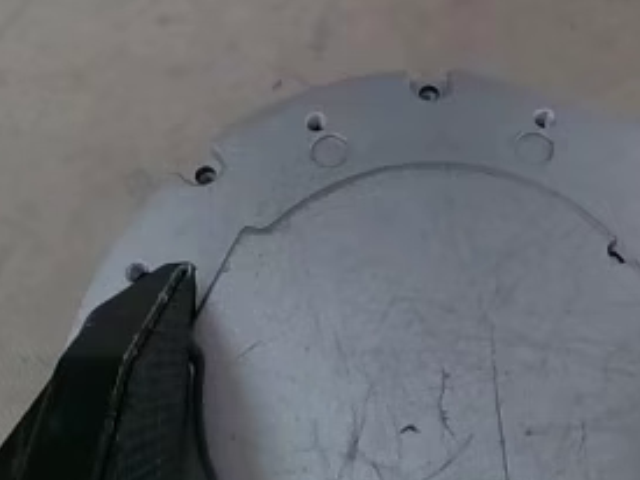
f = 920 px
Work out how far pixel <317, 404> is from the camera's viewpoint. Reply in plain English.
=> About 9.9 cm.
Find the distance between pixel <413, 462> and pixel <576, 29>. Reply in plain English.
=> That's roughly 9.7 cm.
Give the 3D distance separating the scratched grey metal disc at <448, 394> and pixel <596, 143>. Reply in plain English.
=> ~3.7 cm
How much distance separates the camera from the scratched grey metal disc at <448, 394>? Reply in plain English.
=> Depth: 9.8 cm.
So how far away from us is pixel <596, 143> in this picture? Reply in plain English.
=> 11.1 cm, roughly.
